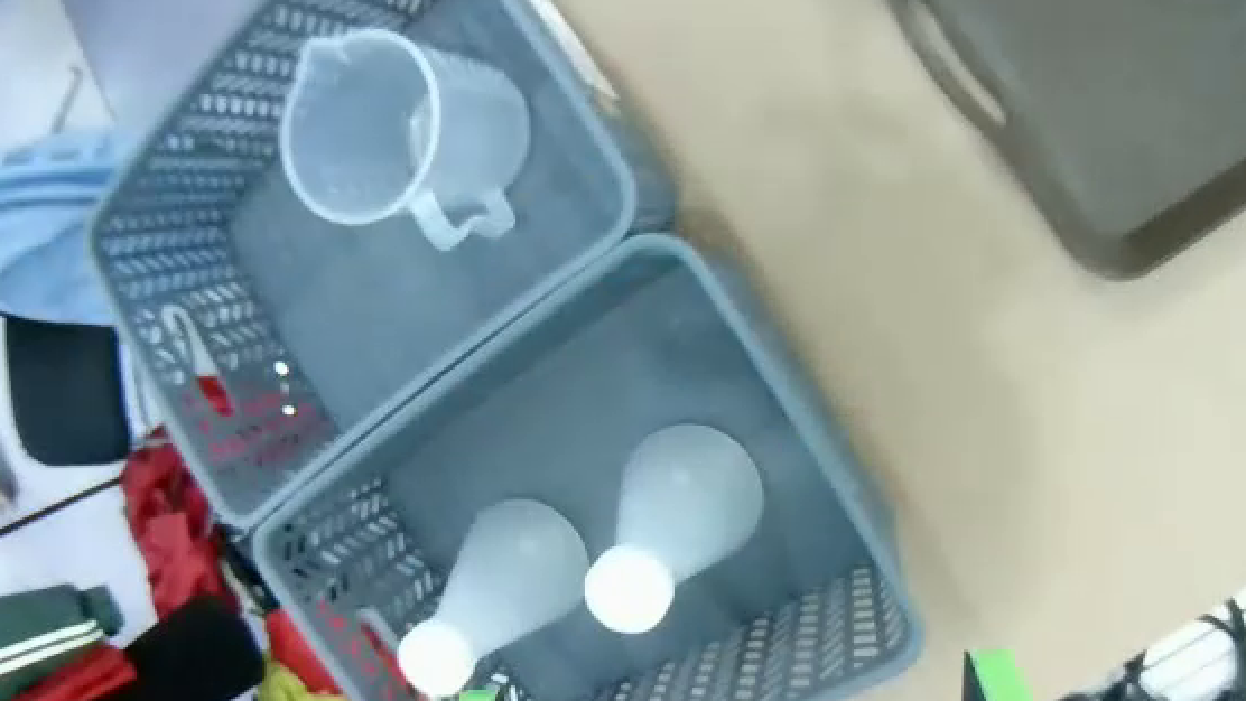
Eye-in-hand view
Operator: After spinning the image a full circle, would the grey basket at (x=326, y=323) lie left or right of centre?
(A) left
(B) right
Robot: (A)
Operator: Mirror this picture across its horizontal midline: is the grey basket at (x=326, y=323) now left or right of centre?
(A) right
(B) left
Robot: (B)
